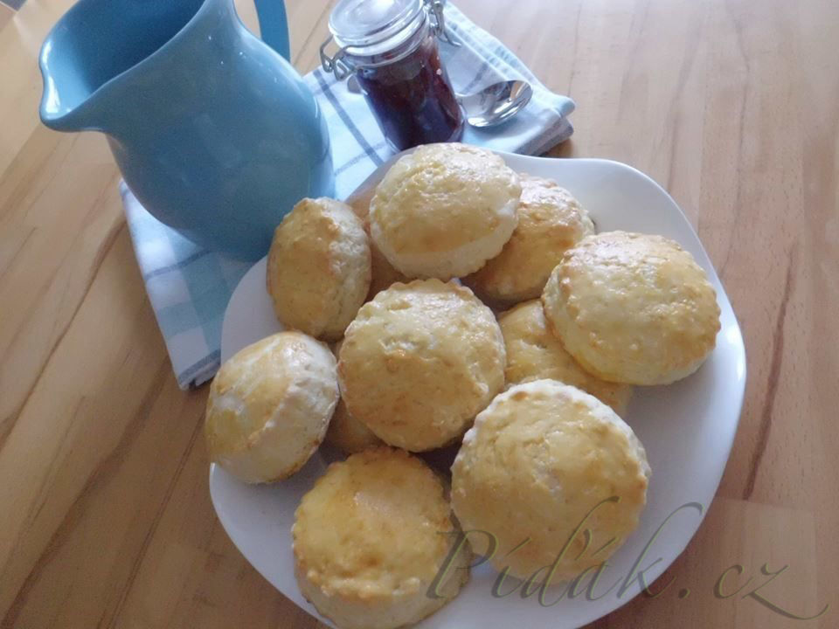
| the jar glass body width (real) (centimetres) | 5.3 |
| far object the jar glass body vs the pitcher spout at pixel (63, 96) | jar glass body |
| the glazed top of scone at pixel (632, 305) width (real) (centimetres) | 6.9 |
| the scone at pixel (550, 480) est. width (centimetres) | 7.5 |
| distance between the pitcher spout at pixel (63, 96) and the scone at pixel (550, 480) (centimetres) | 26.1 |
